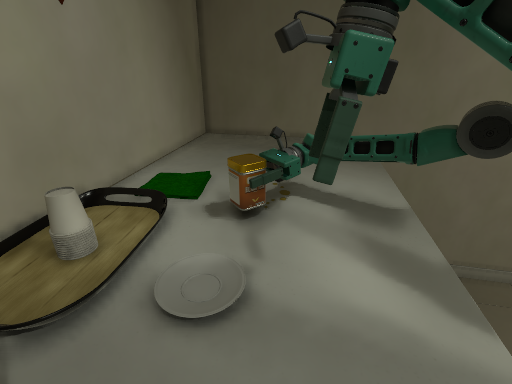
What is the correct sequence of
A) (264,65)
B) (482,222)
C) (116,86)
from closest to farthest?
(116,86) → (264,65) → (482,222)

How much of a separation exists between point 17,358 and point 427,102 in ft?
5.34

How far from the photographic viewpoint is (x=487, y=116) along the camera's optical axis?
49.2 cm

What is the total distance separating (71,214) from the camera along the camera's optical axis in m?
0.51

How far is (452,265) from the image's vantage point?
162.0 cm

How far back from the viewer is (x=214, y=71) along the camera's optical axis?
1.46 meters

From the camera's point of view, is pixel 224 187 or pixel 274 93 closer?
pixel 224 187

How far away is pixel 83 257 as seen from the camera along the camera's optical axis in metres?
0.54

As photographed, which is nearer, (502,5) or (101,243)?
(502,5)

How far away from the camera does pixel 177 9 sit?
118.2 centimetres

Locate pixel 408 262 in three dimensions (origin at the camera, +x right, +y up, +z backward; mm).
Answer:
(296, -137, -529)

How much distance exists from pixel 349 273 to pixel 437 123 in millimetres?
1217

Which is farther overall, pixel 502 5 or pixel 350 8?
pixel 350 8

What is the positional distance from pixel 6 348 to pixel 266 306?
35.9cm

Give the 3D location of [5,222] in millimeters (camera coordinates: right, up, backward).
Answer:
(-529, -64, -574)

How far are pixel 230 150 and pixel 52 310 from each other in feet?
3.10

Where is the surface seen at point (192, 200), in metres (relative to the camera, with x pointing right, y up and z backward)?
(-0.182, -0.024, -0.779)

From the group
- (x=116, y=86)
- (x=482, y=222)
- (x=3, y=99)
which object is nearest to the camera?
(x=3, y=99)

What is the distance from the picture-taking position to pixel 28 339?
0.38 metres

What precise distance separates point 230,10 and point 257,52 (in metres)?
0.23

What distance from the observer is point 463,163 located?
4.573 feet

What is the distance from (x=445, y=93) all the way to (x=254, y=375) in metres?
1.48

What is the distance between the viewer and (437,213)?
152.4 centimetres
